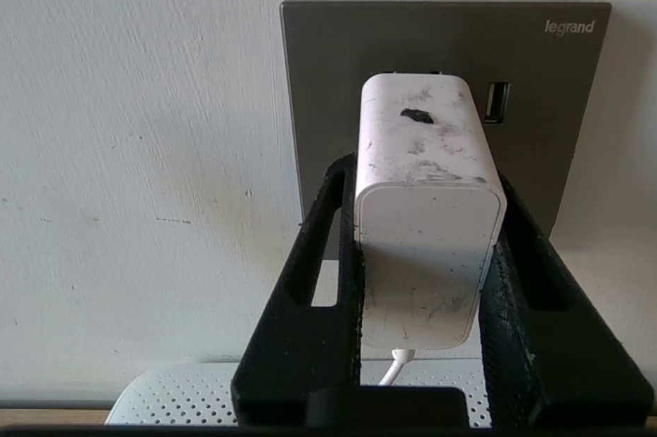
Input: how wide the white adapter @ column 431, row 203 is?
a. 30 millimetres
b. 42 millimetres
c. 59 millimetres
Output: a.
